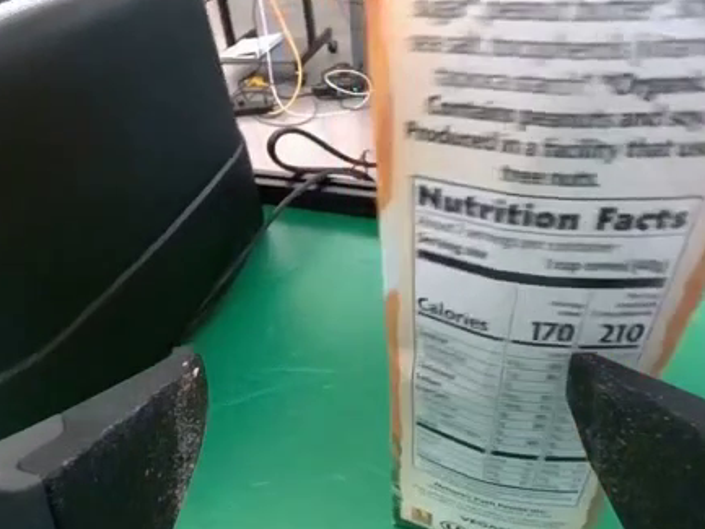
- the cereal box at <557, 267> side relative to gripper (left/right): Right.
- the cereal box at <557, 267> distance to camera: 10 centimetres.
